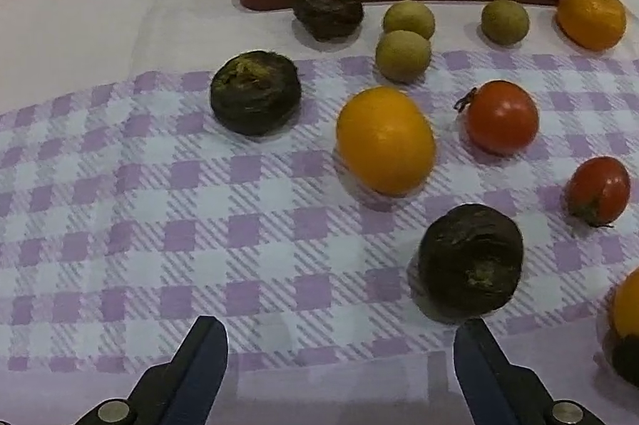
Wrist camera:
the dark wrinkled fruit near (255, 92) width: 3.8 cm
depth reading for the dark wrinkled fruit near (255, 92): 16.5 cm
